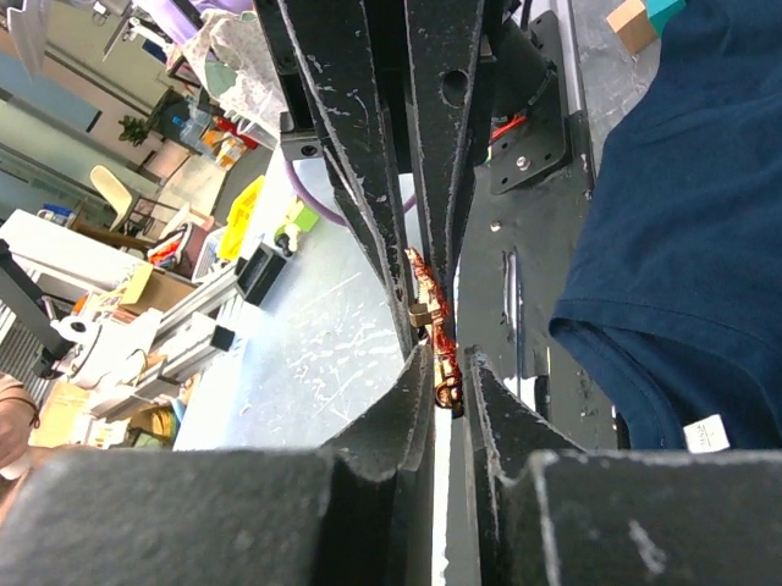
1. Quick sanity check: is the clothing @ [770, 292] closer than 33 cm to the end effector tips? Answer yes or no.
yes
